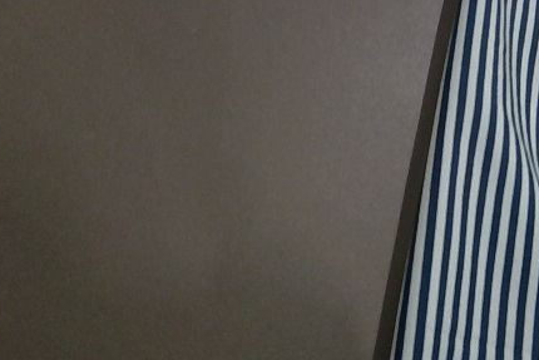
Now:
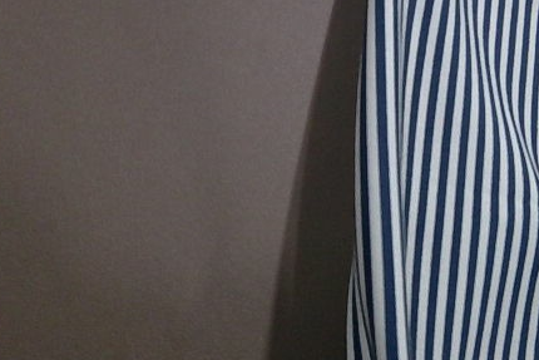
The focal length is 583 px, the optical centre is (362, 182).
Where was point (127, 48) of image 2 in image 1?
[211, 231]
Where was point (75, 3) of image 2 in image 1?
[163, 188]
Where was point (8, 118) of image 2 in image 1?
[96, 314]
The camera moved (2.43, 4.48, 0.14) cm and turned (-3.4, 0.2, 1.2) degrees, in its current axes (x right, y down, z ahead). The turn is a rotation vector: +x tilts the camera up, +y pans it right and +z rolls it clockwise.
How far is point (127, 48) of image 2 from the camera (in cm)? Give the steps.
Match in image 1: (211, 231)
Lens distortion: small
Without the rotation = (211, 231) rotated by (3.4, -0.2, -1.2) degrees = (210, 199)
Parallax in y = 199 - 48 = 151 px
Pixels from centre = 199 - 182 = 17 px
Depth = (focal length * move down - pixels from centre * move ahead) / parallax = (583 * 4.48 - 17 * 0.14) / 151 = (2611.84 - 2.38) / 151 = 2609.46 / 151 = 17.3 cm
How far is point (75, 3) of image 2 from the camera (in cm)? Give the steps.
Match in image 1: (163, 188)
Lens distortion: small
Without the rotation = (163, 188) rotated by (3.4, -0.2, -1.2) degrees = (160, 158)
Parallax in y = 158 - 3 = 155 px
Pixels from centre = 158 - 182 = -24 px
Depth = (focal length * move down - pixels from centre * move ahead) / parallax = (583 * 4.48 - (-24) * 0.14) / 155 = (2611.84 - (-3.36)) / 155 = 2615.2 / 155 = 16.9 cm
